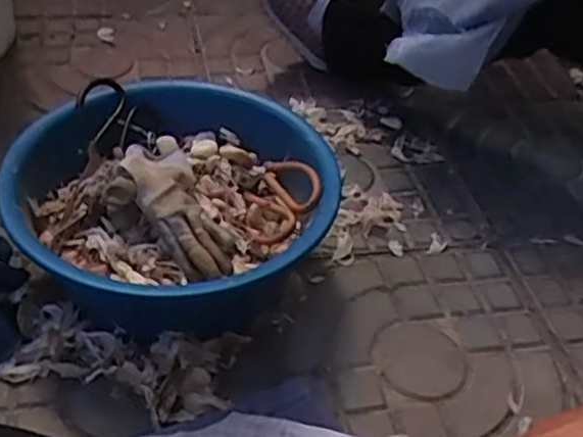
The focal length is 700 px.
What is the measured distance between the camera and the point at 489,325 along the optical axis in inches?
29.29

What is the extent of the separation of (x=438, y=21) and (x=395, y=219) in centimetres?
23.1

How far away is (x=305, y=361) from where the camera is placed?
706mm

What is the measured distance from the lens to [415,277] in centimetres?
78.4

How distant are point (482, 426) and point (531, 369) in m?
0.089

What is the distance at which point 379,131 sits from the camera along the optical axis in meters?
0.948

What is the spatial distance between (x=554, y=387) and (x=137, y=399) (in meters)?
0.407

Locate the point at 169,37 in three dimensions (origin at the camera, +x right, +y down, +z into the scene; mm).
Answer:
(-197, -293, 1118)

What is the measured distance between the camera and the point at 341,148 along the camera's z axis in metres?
0.933

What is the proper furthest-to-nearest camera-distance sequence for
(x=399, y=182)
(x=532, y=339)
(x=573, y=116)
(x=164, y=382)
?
(x=573, y=116)
(x=399, y=182)
(x=532, y=339)
(x=164, y=382)

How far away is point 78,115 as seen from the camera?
752mm

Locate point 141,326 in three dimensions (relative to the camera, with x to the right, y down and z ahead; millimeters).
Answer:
(-148, 106, 680)

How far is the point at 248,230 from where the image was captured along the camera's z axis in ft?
2.360

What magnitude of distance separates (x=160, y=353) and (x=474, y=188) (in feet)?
1.474

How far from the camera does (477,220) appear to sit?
84.8cm

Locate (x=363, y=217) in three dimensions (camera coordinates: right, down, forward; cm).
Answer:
(8.6, -0.1, 83.7)

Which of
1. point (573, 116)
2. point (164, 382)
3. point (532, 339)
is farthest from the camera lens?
point (573, 116)

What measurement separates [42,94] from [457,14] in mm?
592

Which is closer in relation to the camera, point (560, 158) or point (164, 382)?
point (164, 382)

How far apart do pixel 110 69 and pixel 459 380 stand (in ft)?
2.279

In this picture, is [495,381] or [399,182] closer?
[495,381]

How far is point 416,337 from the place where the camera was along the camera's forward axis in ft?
2.408

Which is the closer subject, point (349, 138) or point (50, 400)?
point (50, 400)
